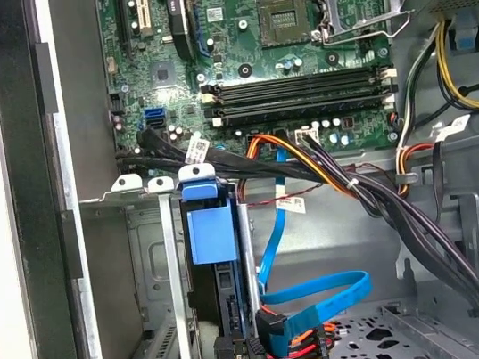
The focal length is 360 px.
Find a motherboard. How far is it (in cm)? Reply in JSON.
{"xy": [226, 70], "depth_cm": 30.8}
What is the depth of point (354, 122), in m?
0.303
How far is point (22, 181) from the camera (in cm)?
15.7
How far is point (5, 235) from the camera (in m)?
0.339
